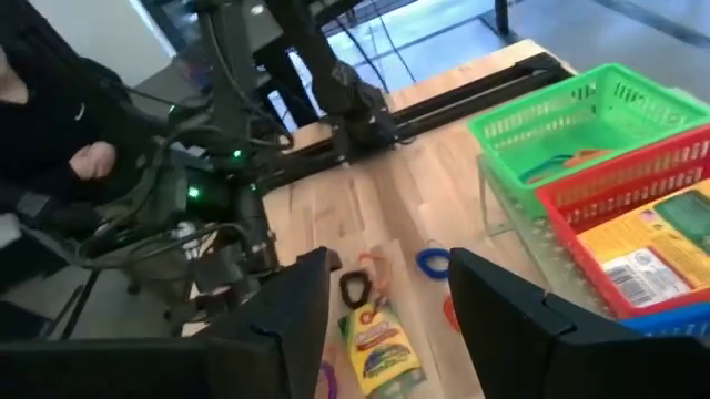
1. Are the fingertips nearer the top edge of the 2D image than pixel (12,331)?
Yep.
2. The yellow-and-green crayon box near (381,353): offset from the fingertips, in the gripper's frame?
Right: 0.010 m, then down: 0.259 m, then forward: 0.229 m.
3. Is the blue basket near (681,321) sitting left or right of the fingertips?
Right.
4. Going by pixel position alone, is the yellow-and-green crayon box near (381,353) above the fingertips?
Nope.
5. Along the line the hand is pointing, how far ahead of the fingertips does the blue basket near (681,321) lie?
0.059 m.
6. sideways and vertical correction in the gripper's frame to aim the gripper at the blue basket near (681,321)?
Right: 0.161 m, then down: 0.074 m.
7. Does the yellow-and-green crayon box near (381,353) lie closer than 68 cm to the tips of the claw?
Yep.
